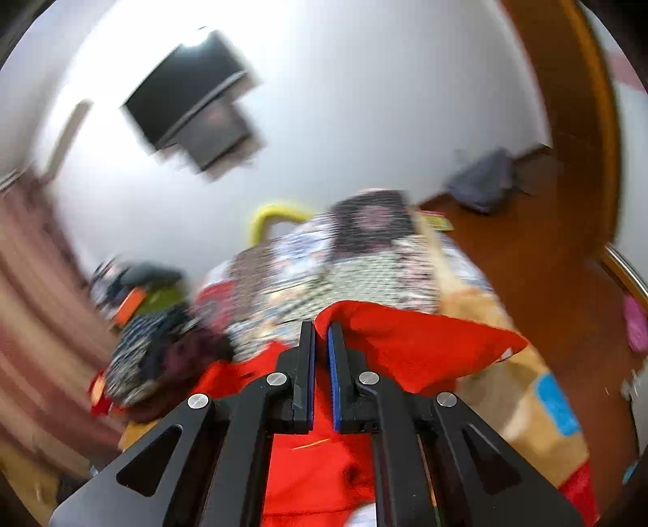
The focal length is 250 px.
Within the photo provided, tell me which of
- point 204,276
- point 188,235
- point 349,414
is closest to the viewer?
point 349,414

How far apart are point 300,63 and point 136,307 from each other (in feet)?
5.983

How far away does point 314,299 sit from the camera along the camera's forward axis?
1.962 ft

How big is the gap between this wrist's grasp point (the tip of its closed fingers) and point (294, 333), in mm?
398

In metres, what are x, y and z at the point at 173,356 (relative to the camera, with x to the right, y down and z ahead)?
(-0.287, 0.179, 0.421)

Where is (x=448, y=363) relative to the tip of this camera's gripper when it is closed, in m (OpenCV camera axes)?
(0.081, 0.023, 0.002)

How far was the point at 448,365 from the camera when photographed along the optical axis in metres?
0.131

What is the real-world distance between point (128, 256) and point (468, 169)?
2.572 metres

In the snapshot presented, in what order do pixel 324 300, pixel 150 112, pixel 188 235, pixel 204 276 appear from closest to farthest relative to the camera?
pixel 324 300 < pixel 150 112 < pixel 188 235 < pixel 204 276

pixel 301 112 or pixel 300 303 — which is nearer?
pixel 300 303

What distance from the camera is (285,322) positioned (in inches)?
21.70

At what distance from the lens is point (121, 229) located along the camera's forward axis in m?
1.523

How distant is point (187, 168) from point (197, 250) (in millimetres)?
610

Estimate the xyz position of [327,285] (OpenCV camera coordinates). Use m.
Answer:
(0.029, 0.044, 0.623)

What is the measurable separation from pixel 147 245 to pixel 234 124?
1.171 m

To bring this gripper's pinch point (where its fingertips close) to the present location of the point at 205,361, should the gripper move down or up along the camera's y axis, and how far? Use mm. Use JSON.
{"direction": "down", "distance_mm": 155}

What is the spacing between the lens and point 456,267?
0.552 m

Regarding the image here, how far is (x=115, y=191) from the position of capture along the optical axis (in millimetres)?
1343

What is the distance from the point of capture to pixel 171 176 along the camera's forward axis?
4.399 ft

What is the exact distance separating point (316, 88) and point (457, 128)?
890 mm

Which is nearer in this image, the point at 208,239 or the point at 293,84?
the point at 293,84

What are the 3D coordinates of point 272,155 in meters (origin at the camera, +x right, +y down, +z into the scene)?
(-0.250, -0.652, 1.323)

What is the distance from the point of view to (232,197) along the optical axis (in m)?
1.467

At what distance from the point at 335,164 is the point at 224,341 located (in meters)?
1.189

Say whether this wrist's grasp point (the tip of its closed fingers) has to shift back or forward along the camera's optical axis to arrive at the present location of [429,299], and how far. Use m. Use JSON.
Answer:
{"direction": "forward", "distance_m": 0.313}

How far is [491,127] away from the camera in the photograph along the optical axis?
1164 millimetres

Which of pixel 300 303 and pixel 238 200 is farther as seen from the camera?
pixel 238 200
